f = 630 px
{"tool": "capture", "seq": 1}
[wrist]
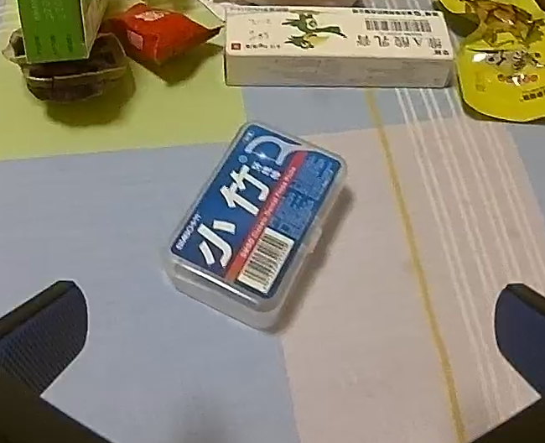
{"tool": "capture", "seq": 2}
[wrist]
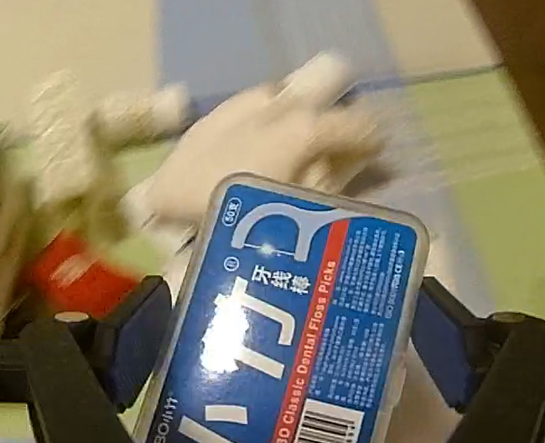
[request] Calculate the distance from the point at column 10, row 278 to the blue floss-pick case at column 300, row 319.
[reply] roughly 7.0 inches
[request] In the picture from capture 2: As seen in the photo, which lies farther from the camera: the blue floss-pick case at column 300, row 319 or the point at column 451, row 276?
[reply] the point at column 451, row 276
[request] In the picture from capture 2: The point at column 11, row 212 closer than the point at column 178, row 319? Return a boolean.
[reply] false
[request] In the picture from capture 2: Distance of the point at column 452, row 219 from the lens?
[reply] roughly 12.6 inches
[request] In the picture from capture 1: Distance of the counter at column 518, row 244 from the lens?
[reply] roughly 12.0 inches
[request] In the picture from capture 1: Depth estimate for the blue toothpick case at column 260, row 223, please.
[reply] roughly 10.7 inches
